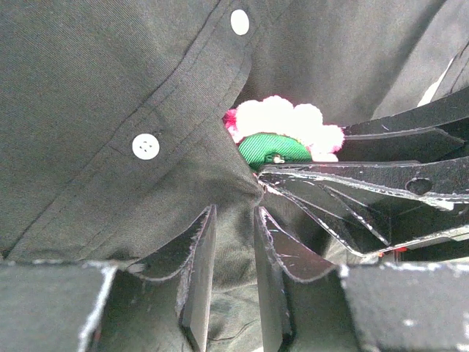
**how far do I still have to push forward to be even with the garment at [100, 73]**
22 mm.

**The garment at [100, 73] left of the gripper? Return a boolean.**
True

